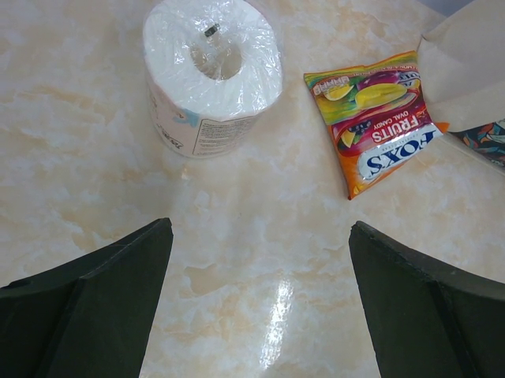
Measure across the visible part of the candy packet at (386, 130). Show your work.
Physical size ≈ 12.9 cm
Edge pixels: (362, 65), (400, 166)
Size in pixels = √((400 - 362)² + (166 - 65)²) = 108 px
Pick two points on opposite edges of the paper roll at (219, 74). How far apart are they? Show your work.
Physical size ≈ 9.8 cm
Edge pixels: (148, 82), (281, 68)
Size in pixels = √((281 - 148)² + (82 - 68)²) = 134 px
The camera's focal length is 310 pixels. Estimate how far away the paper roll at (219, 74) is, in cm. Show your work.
Depth = focal length · physical size / size in pixels = 310 · 9.8 / 134 = 22.7 cm
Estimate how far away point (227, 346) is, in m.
0.297
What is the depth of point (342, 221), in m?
0.357
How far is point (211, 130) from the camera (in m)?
0.240
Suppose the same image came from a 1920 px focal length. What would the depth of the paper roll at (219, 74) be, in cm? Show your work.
Depth = focal length · physical size / size in pixels = 1920 · 9.8 / 134 = 140.4 cm
